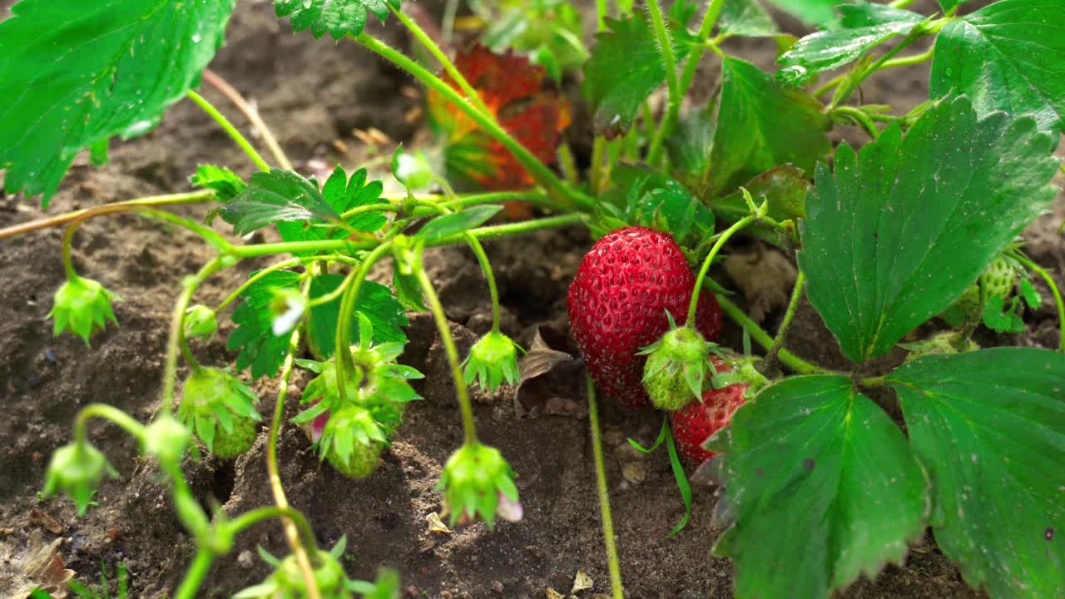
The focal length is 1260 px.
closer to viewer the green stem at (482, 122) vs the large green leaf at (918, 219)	the large green leaf
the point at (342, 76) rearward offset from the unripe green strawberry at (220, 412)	0.140m
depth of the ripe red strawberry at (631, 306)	0.240m
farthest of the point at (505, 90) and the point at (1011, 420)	the point at (505, 90)
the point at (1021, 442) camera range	0.218m
